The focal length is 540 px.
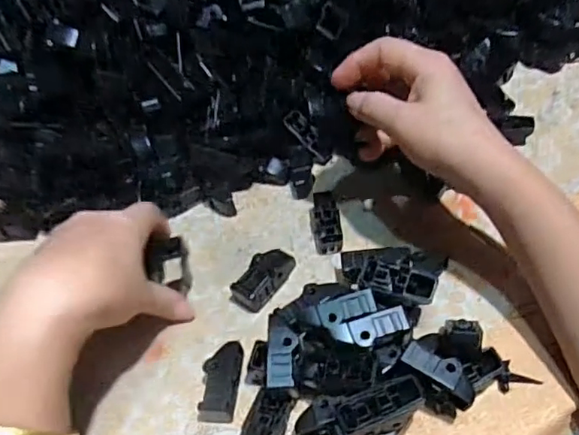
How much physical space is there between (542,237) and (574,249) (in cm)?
2.0

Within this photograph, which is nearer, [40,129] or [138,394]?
[138,394]

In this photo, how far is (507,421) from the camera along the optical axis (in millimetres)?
302

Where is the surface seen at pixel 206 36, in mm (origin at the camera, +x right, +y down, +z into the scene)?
(-59, -134, 462)

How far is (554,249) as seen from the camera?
0.978ft

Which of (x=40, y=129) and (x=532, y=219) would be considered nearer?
(x=532, y=219)

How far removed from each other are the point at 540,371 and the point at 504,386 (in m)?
0.028

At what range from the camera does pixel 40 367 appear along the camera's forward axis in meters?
0.268

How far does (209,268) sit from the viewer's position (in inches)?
16.12

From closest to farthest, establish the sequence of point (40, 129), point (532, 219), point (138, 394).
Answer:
point (532, 219) < point (138, 394) < point (40, 129)

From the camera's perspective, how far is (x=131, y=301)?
12.73 inches

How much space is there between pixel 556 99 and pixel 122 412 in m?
0.425

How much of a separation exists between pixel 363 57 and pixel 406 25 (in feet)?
0.487

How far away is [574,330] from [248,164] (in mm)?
274

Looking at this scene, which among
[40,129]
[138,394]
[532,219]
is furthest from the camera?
[40,129]

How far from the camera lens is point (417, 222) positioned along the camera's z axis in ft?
1.358

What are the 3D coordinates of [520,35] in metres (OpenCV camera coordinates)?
(0.206, -0.156, 0.485)

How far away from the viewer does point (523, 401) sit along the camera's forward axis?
307 millimetres

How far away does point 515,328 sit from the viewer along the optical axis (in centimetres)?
34.0

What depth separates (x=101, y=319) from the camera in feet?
0.984

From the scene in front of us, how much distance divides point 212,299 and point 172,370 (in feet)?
0.193

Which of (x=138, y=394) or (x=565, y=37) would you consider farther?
(x=565, y=37)

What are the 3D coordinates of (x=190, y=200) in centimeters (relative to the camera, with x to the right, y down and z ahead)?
(-7.3, -0.9, 44.0)
